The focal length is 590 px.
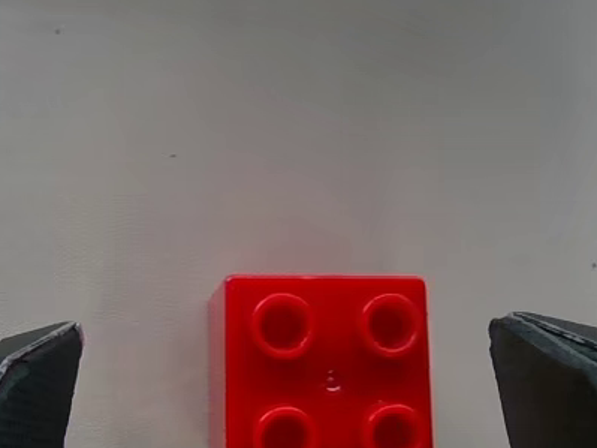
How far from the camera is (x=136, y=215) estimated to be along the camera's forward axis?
0.415ft

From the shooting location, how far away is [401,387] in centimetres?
10.1

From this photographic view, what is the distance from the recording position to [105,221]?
4.89 inches

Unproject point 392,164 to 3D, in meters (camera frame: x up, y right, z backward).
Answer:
(0.014, 0.022, -0.147)

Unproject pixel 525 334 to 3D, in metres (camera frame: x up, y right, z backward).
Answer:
(-0.017, 0.034, -0.091)

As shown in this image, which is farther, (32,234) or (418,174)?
(418,174)

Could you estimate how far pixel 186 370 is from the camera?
120mm

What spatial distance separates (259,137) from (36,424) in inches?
3.29

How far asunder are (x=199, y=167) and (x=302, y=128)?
2.7 cm

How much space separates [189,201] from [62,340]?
51 mm

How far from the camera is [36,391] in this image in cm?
7.6

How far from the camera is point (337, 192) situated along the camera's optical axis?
14.1 centimetres

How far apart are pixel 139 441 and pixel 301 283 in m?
0.05

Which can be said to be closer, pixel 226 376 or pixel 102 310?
pixel 226 376

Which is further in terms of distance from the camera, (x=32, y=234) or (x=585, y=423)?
(x=32, y=234)

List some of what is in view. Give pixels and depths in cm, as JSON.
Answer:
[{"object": "red cube", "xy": [323, 379], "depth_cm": 9.8}]

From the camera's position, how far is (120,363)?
11.7 cm

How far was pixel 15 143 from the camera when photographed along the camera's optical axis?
0.404ft
